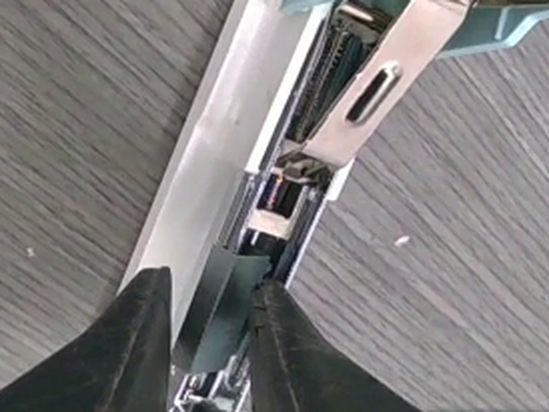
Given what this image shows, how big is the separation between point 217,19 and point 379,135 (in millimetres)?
50

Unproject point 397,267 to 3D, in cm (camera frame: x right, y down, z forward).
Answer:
(3.1, 1.5, 20.2)

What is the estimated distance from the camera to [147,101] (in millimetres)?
160

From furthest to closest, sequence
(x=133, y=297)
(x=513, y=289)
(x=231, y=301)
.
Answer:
1. (x=513, y=289)
2. (x=231, y=301)
3. (x=133, y=297)

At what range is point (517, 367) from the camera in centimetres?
23.4

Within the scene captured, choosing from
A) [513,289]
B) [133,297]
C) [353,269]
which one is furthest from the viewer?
[513,289]

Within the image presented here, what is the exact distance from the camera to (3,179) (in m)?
0.153

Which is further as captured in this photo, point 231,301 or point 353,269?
point 353,269

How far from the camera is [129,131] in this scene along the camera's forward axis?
6.33 inches

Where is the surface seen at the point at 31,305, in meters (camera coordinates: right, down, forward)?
(-0.052, 0.021, 0.164)

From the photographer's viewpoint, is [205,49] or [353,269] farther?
[353,269]

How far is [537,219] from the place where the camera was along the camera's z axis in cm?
21.7

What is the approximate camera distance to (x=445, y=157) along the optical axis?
0.197m

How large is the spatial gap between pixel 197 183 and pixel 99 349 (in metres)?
0.059

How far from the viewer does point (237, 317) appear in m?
0.150

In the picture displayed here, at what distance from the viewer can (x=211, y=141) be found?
0.155 meters

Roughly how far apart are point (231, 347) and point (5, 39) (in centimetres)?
7.3

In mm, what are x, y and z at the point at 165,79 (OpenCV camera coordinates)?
(-23, -26, 160)

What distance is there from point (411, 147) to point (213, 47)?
58 millimetres

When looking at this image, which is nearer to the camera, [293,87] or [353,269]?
[293,87]

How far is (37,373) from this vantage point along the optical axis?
3.66 inches

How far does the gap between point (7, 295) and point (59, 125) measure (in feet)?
0.124

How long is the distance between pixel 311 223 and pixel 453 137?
60 mm
